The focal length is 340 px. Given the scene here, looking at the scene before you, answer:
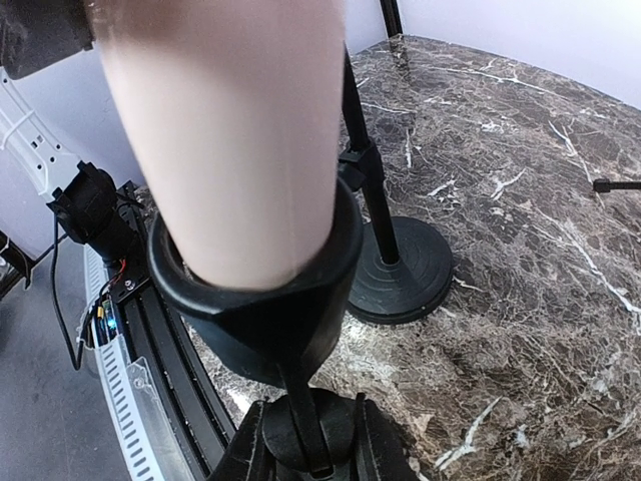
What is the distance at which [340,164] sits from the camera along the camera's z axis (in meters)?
0.215

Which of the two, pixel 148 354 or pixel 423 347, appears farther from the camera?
pixel 148 354

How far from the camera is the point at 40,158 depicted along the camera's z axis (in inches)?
11.99

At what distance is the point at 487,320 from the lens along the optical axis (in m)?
0.260

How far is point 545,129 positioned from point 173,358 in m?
0.540

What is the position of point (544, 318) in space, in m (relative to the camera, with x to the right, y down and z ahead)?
(0.199, 0.066, 0.242)

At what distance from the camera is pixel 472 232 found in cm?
31.8

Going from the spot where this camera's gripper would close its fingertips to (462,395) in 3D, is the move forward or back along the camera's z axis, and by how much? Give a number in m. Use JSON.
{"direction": "forward", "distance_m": 0.136}

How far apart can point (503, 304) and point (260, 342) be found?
0.270m

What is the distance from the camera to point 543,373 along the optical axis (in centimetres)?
21.5

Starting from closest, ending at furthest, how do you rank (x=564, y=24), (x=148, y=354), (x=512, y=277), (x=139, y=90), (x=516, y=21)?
(x=139, y=90)
(x=512, y=277)
(x=148, y=354)
(x=564, y=24)
(x=516, y=21)

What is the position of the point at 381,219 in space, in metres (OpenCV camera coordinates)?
(0.054, -0.016, 0.259)

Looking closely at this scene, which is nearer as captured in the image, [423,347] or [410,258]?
[423,347]

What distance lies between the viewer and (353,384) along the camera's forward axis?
262 millimetres

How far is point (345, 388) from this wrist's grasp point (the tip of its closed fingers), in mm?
184

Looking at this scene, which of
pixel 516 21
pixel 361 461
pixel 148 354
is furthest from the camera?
pixel 516 21

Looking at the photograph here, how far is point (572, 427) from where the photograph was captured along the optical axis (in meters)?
0.180

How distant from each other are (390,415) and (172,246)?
238mm

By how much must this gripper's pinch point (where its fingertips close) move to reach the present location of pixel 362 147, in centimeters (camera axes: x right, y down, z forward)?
(3.2, -11.0, 11.5)

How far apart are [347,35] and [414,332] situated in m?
0.709

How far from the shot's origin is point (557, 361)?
21.6 centimetres

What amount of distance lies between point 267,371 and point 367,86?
0.593 m

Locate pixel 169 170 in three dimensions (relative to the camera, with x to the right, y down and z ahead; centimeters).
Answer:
(-2.0, -1.0, 4.5)

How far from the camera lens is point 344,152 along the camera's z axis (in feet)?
0.709

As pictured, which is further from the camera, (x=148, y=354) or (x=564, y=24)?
(x=564, y=24)

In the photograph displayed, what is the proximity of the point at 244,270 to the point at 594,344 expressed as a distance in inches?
11.93

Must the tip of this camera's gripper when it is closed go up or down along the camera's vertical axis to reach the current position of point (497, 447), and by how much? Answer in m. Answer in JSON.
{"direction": "down", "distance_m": 0.099}
